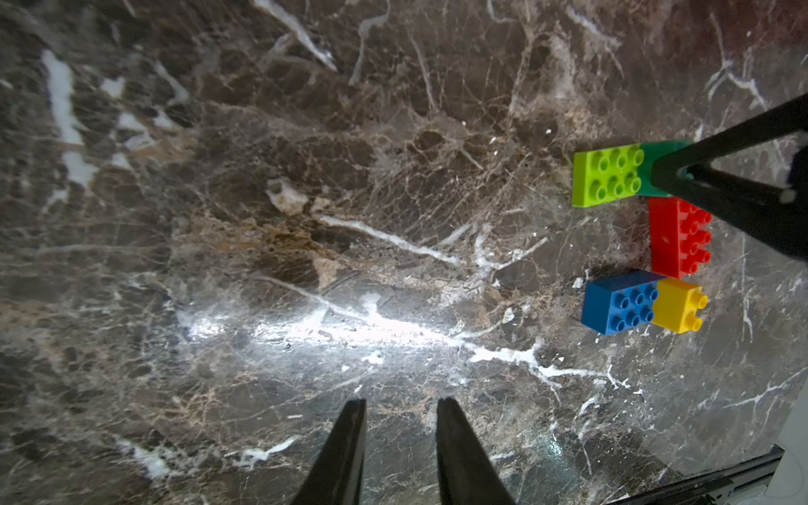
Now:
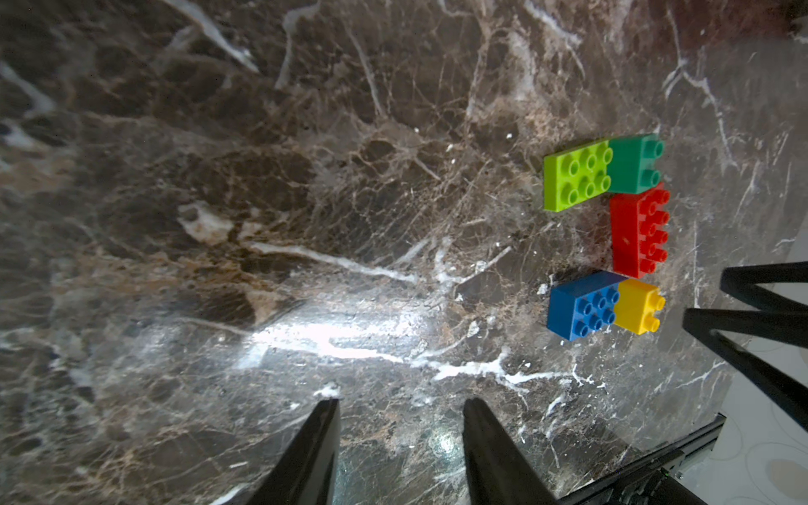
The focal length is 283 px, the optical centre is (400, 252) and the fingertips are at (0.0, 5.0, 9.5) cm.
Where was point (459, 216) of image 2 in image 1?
[499, 204]
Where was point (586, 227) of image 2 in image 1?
[623, 224]
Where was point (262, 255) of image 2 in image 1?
[328, 227]
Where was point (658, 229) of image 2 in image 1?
[700, 229]
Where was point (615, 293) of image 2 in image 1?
[654, 290]
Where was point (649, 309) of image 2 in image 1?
[691, 308]
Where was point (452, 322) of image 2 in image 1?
[489, 306]
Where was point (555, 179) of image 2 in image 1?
[584, 175]
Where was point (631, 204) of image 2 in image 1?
[671, 202]
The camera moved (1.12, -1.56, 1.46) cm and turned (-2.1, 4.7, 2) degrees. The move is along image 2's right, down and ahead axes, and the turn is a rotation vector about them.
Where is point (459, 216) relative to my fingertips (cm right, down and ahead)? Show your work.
Same point in image 1: (499, 204)
Lens distortion: small
With the camera's turn undone = (499, 204) rotated by (2.1, -4.7, -2) degrees = (472, 192)
Disparity in y = 192 - 216 = -24 px
Pixels from centre = 192 - 252 = -60 px
Depth = (focal length * move down - pixels from centre * move ahead) / disparity = (283 * (-1.56) - (-60) * 1.46) / (-24) = (-441.48 - (-87.6)) / (-24) = -353.88 / (-24) = 14.7 cm
Right of the camera = (x - centre x) * depth / focal length = (459 - 400) * 14.7 / 283 = 3.1 cm
Down from the camera = (y - centre y) * depth / focal length = (216 - 252) * 14.7 / 283 = -1.9 cm
From the fingertips = (right, down, depth) - fingertips = (3.1, -1.9, 14.7) - (0.0, 5.0, 9.5) = (3.1, -6.9, 5.2) cm
Between the fingers? no
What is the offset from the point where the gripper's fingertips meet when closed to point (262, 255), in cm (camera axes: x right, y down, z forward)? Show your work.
Same point in image 1: (328, 227)
Lens distortion: small
With the camera's turn undone = (328, 227) rotated by (2.1, -4.7, -2) degrees = (301, 219)
Disparity in x = 301 - 262 = 39 px
Pixels from centre = 301 - 400 = -99 px
Depth = (focal length * move right - pixels from centre * move ahead) / disparity = (283 * 1.12 - (-99) * 1.46) / 39 = (316.96 - (-144.54)) / 39 = 461.5 / 39 = 11.8 cm
Right of the camera = (x - centre x) * depth / focal length = (262 - 400) * 11.8 / 283 = -5.8 cm
Down from the camera = (y - centre y) * depth / focal length = (255 - 252) * 11.8 / 283 = 0.1 cm
From the fingertips = (right, down, depth) - fingertips = (-5.8, 0.1, 11.8) - (0.0, 5.0, 9.5) = (-5.8, -4.9, 2.3) cm
Between the fingers? no
